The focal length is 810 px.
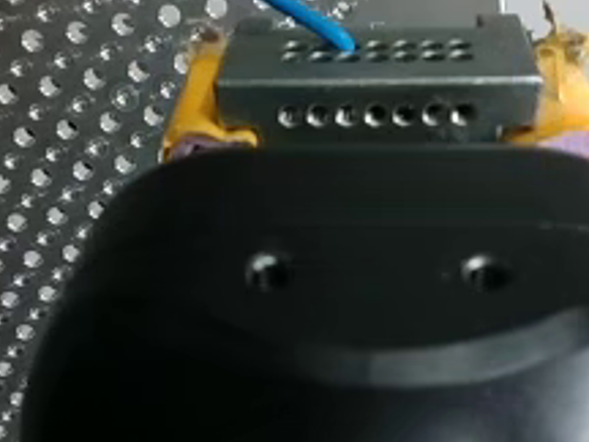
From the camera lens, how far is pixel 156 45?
35.3 centimetres

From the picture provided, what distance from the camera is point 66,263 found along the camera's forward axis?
1.340ft

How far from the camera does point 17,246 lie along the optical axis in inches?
15.98

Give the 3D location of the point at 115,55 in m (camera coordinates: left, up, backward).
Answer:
(0.076, 0.071, -0.356)

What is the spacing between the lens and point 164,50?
350 mm

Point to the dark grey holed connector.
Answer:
[380, 64]

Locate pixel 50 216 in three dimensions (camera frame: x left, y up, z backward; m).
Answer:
(0.115, 0.002, -0.396)

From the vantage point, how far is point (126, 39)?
349 millimetres

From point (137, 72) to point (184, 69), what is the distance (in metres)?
0.021

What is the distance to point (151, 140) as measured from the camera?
0.371 metres

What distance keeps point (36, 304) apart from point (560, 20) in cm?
28.4

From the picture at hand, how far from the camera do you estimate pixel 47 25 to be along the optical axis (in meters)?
0.350

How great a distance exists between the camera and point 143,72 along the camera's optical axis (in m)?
0.360
